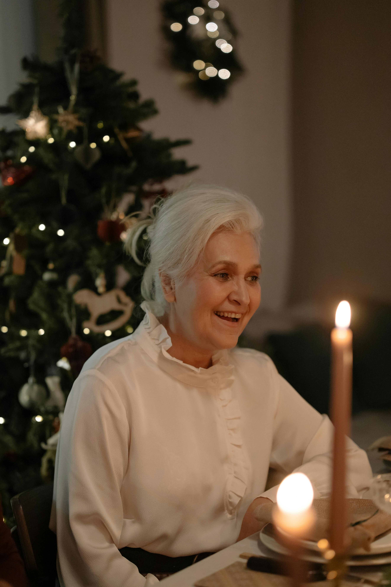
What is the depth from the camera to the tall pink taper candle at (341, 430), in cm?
87.9
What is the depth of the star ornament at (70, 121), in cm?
201.7
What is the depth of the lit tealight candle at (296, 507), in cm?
89.4
